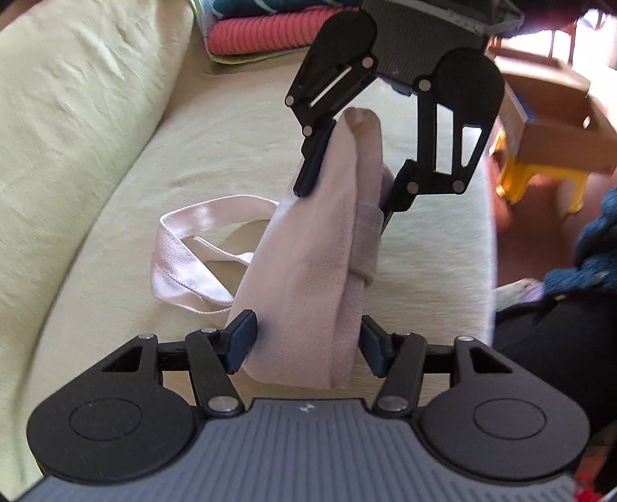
What's the camera's distance to pixel <122, 258> in inches?
12.3
Tell me the distance from the camera to the yellow stool seen at <512, 176>. [inches]
22.3
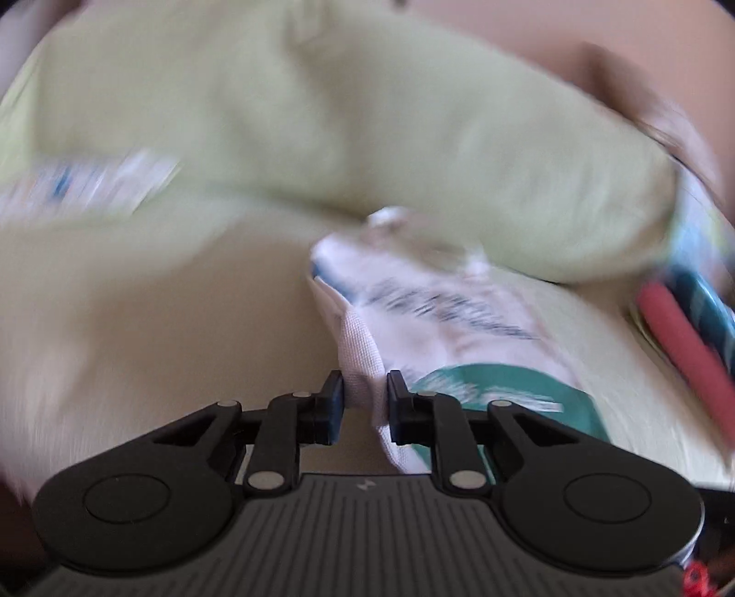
What's the camera's distance to pixel <364, 109> in inches?
21.0
Tell me the distance from the camera to pixel <278, 320>. [inches]
12.4
